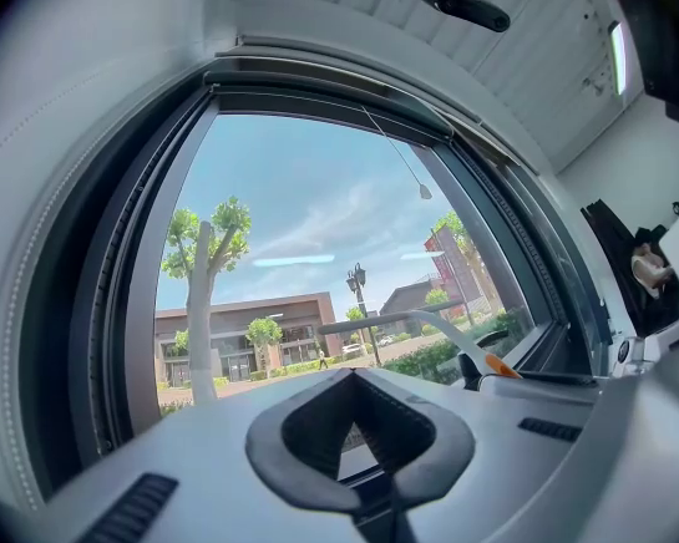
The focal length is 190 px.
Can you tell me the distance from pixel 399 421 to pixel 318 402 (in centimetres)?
3.5

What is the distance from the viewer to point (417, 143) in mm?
609

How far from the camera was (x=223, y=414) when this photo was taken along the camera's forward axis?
0.181ft

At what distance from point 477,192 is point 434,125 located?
29.1cm

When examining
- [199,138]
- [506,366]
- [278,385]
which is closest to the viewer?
[278,385]

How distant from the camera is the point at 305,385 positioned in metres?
0.080

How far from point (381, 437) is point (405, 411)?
0.029m

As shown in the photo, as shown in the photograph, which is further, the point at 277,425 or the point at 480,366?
the point at 480,366

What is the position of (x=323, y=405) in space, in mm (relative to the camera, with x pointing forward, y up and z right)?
(73, -60, -8)

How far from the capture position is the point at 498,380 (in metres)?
0.094

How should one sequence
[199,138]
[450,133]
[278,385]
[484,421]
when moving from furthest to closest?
[450,133] > [199,138] > [278,385] > [484,421]

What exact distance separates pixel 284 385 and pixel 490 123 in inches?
84.80

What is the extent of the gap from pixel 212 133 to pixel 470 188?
78.4 centimetres

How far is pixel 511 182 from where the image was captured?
1.526 m

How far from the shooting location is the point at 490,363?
11.7 cm

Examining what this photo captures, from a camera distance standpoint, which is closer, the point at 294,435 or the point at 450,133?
the point at 294,435

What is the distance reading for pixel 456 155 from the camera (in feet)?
1.803

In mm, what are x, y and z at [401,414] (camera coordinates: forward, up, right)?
(61, -57, 24)

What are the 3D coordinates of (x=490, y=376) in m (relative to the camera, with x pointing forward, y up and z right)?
(0.103, -0.078, 0.111)

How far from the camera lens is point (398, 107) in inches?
18.27

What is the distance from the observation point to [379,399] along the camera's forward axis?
7.5 centimetres

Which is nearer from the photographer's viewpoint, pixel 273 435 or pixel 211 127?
pixel 273 435

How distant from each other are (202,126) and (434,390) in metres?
0.538
